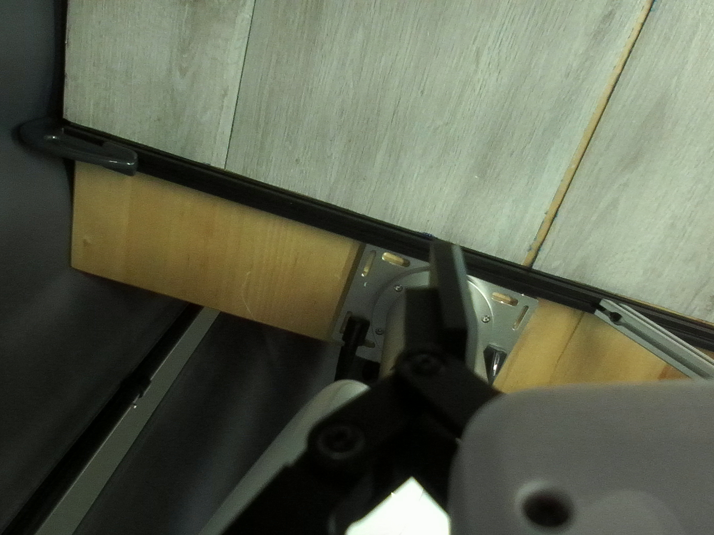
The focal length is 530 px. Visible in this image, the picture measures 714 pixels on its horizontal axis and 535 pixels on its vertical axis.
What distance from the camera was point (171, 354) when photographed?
30.67 inches

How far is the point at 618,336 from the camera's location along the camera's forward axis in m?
0.541

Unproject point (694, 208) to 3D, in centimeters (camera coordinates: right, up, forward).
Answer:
(31.6, 5.6, 48.1)

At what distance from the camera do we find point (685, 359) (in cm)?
45.6

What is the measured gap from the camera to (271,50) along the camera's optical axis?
0.474 metres

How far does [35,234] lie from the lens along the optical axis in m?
0.531

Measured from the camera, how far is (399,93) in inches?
18.68

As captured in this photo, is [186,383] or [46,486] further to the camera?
[186,383]

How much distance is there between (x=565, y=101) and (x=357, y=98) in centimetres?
18.4

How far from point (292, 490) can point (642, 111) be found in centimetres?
47.9

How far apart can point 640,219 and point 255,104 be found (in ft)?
1.236

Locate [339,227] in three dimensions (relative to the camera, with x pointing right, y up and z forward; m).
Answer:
(-0.017, 0.040, 0.526)

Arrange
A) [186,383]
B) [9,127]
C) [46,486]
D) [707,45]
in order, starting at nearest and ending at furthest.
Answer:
[707,45], [9,127], [46,486], [186,383]

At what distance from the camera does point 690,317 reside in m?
0.525

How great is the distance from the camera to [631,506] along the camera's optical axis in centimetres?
6.2

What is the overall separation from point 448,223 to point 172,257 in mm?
289

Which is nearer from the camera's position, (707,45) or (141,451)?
(707,45)

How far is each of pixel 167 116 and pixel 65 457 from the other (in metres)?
0.412

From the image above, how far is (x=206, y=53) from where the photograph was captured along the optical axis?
0.483m

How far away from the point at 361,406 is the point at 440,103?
1.364 feet

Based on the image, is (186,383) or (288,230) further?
(186,383)

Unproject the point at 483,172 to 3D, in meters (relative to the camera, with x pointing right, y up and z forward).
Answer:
(0.119, 0.089, 0.494)

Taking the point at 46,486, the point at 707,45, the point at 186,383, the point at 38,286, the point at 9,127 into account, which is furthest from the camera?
the point at 186,383
